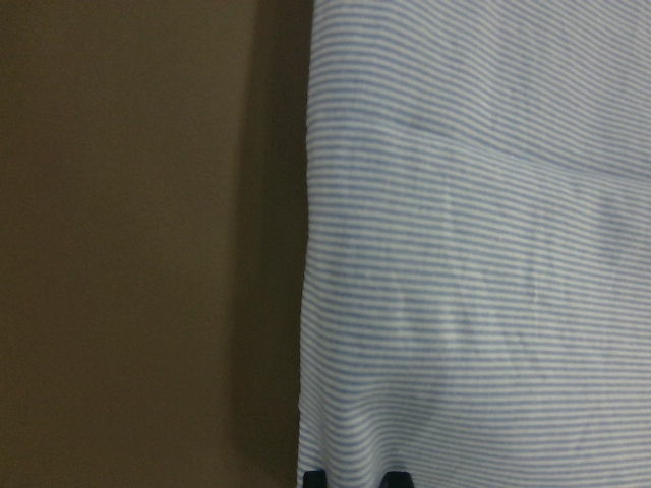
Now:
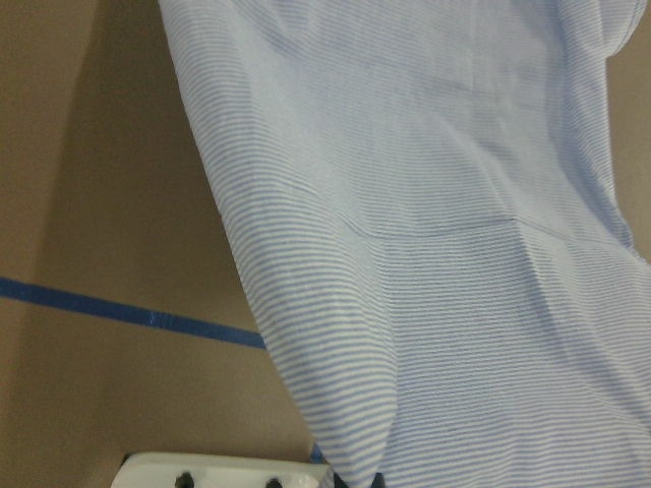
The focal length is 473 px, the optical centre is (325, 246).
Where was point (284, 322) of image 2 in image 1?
moved
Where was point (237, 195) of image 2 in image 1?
moved
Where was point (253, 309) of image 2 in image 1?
moved
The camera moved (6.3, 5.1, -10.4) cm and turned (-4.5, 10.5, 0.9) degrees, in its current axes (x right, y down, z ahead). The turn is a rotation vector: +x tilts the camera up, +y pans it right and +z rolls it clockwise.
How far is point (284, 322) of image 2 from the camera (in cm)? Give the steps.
Match in image 1: it moved, so can't triangulate
Depth ≈ 14.8 cm
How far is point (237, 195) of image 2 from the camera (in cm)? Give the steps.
Match in image 1: it moved, so can't triangulate
Depth ≈ 16.3 cm
